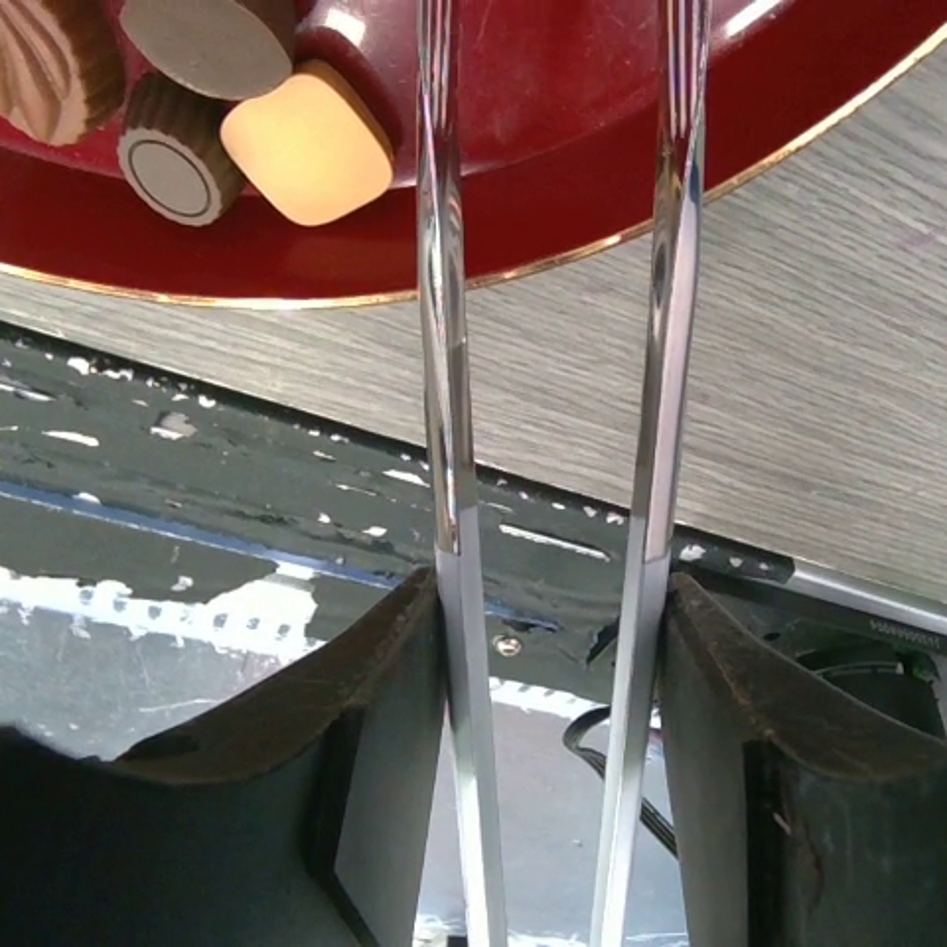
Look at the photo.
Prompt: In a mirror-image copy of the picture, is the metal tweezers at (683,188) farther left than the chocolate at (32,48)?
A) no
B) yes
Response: B) yes

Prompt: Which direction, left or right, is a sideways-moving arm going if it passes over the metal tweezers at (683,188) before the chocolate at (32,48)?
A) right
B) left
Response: B) left

